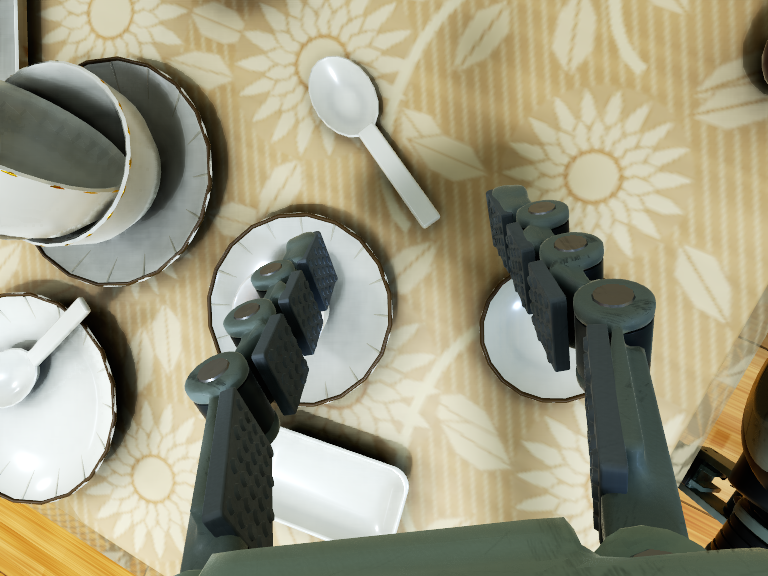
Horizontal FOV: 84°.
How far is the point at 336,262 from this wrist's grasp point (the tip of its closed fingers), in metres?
0.126

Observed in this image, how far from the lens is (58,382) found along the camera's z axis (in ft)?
1.015

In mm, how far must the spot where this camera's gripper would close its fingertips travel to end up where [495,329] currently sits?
120

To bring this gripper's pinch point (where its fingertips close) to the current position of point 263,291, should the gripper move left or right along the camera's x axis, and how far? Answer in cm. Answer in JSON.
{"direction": "left", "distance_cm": 4.7}

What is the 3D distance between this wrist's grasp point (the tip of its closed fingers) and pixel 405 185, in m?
0.106

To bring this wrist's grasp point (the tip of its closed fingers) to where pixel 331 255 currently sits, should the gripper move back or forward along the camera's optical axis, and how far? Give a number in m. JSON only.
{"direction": "forward", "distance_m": 0.119}

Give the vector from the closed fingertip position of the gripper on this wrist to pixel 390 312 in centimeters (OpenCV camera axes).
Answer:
(-0.4, 2.5, 10.1)

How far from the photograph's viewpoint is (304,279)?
0.139 meters

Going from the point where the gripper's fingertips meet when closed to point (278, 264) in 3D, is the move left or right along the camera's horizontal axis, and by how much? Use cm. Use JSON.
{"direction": "left", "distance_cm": 4.4}

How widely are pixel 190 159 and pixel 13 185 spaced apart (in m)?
0.105

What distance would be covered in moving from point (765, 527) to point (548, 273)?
1.726 feet

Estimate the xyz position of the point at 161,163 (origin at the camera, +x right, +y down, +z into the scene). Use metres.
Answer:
(-0.151, -0.085, 0.289)

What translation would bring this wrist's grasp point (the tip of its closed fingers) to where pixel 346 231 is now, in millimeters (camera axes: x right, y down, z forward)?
(-31, -23, 104)

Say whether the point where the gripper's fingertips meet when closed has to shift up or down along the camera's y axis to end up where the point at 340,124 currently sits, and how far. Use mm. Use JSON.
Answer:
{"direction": "up", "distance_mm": 91}

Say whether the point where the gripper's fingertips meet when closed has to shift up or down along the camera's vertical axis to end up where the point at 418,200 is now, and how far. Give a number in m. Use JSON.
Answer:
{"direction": "up", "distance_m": 0.039}

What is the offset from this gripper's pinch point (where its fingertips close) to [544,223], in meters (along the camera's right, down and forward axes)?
(0.038, -0.008, -0.028)

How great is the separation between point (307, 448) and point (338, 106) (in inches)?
8.67

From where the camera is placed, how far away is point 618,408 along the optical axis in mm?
66

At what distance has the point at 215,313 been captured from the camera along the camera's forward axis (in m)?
0.273

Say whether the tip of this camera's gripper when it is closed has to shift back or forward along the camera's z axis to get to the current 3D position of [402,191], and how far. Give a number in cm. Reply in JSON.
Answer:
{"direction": "forward", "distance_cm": 9.4}
